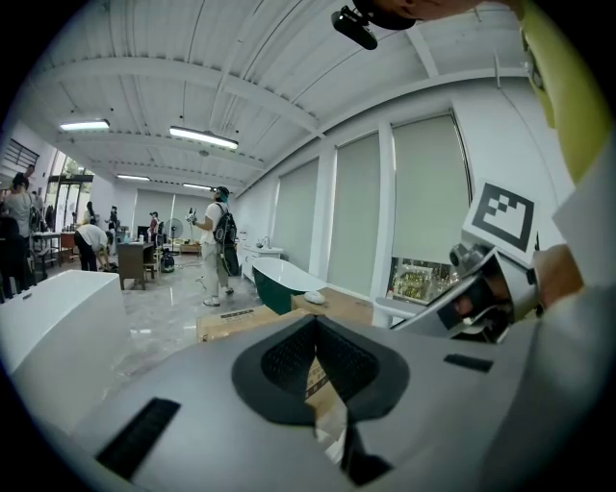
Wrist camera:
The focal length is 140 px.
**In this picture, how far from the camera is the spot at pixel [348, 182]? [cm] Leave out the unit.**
184.1

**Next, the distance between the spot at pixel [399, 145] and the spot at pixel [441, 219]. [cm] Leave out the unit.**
96.8

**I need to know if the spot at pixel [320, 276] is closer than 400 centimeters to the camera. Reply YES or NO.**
YES.

